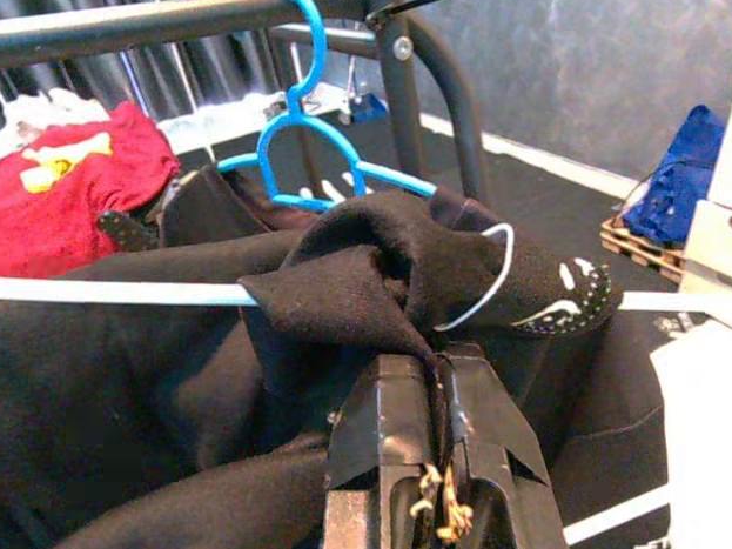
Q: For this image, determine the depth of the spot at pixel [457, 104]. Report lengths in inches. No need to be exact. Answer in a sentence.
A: The distance from the camera to the spot at pixel [457, 104] is 13 inches.
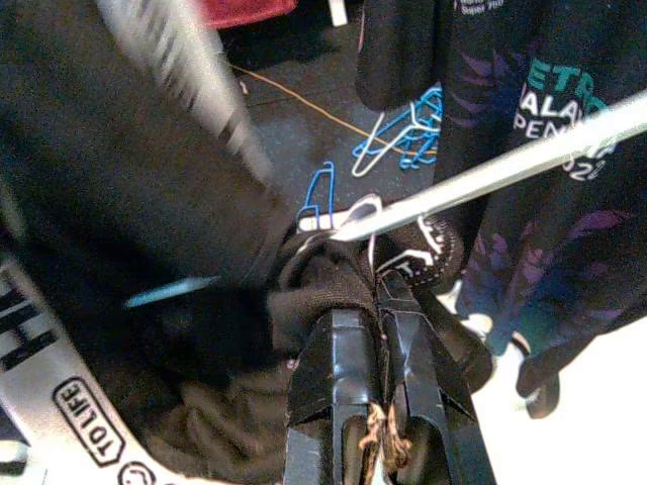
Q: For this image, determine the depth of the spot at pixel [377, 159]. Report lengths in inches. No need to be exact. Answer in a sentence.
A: The distance from the camera to the spot at pixel [377, 159] is 36 inches.
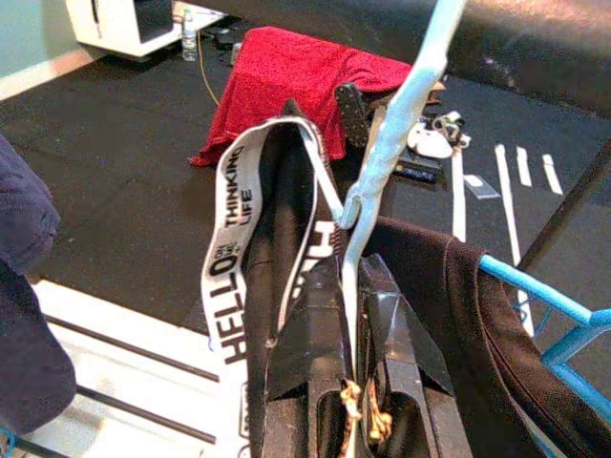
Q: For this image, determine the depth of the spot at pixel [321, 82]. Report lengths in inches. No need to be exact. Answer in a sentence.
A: The distance from the camera to the spot at pixel [321, 82] is 43 inches.
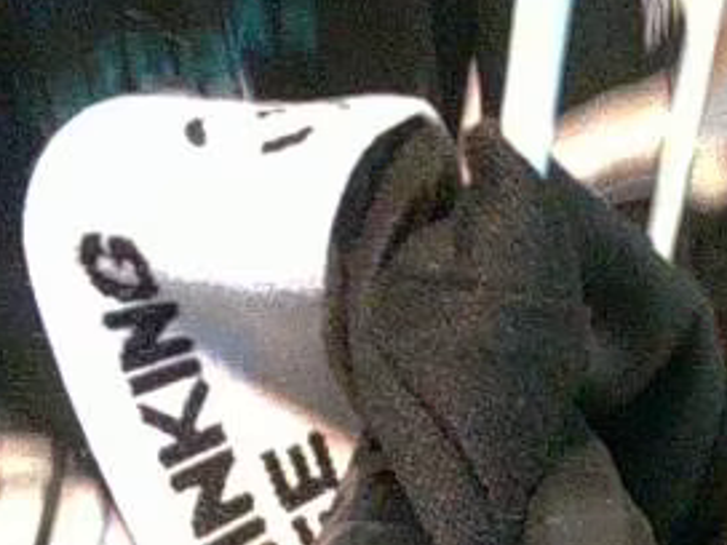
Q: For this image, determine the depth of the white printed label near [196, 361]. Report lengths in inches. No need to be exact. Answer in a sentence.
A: The distance from the camera to the white printed label near [196, 361] is 5 inches.
